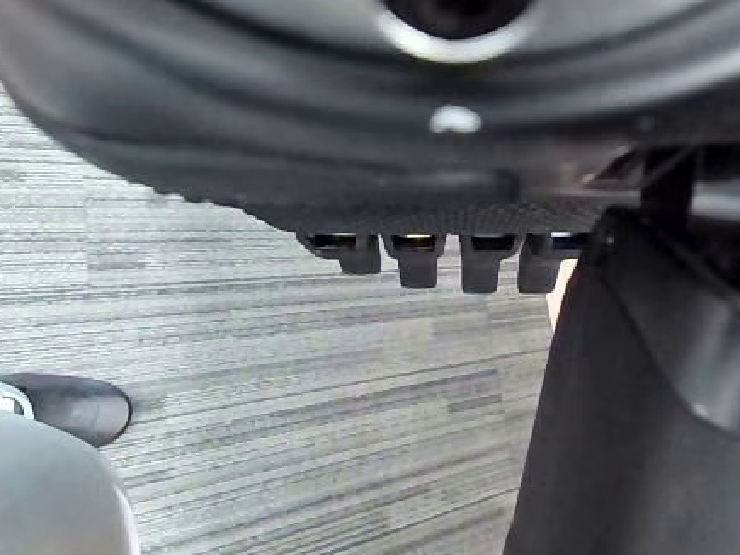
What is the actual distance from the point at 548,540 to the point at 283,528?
1.953 feet

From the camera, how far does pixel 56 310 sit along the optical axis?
0.559 m

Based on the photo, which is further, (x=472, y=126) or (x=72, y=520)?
(x=72, y=520)

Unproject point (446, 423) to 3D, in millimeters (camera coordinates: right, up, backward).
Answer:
(103, -201, -682)

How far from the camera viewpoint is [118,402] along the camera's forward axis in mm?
555

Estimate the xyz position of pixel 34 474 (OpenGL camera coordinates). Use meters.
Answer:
(-0.111, -0.067, -0.192)

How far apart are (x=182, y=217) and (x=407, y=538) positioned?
468 mm

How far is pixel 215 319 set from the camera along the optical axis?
607mm

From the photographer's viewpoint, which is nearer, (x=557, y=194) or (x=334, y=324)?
(x=557, y=194)

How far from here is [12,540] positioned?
0.166 metres

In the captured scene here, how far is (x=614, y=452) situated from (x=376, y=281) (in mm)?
639

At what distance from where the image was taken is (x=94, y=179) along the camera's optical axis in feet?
1.948

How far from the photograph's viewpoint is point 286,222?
0.094 meters

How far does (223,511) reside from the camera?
571 mm

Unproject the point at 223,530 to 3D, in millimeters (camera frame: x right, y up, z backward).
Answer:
(-152, -269, -566)

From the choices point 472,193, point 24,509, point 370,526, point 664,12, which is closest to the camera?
point 664,12

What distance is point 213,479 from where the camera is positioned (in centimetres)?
57.4

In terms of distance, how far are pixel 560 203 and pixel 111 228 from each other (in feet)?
1.957

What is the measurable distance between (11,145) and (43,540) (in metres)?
0.514

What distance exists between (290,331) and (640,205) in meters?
0.592

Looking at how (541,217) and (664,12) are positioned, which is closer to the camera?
(664,12)

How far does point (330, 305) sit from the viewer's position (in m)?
0.659

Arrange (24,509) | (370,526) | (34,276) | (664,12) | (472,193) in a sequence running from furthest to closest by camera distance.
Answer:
(370,526), (34,276), (24,509), (472,193), (664,12)
